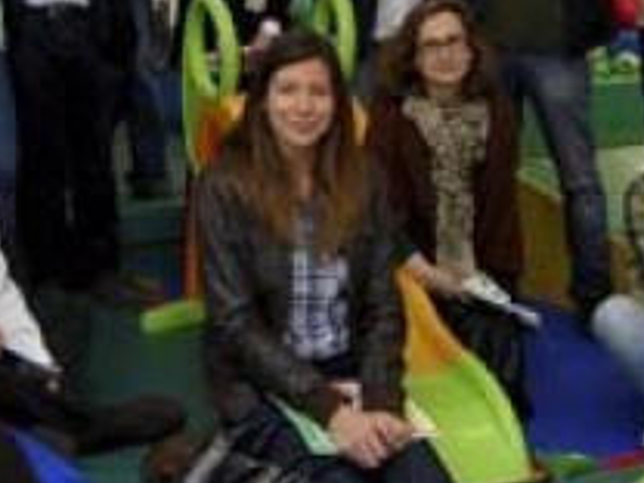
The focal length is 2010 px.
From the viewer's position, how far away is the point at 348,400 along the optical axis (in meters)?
3.43

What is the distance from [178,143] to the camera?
6.05 m

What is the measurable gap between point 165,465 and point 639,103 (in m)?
2.78

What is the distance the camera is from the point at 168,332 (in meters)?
4.63

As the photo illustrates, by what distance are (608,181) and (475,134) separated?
4.04 ft

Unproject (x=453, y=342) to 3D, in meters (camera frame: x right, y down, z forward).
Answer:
(0.26, 0.20, 3.95)

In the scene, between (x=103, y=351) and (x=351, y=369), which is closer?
(x=351, y=369)

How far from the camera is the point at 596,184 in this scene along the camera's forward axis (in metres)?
4.57

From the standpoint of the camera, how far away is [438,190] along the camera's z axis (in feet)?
13.8

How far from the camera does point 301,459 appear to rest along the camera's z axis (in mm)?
3346

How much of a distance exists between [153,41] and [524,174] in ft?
3.55

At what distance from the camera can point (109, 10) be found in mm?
4621

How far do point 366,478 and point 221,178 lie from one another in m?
0.59

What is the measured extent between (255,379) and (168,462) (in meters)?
0.32

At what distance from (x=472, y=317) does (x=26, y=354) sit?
2.95 feet

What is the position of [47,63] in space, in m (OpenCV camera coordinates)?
(-0.63, -0.41, 4.56)

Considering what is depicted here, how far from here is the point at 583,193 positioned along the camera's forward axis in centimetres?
455

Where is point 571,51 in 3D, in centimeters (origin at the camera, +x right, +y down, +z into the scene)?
(56, -43, 457)

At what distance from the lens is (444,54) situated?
4146 mm

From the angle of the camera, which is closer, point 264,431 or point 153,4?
point 264,431
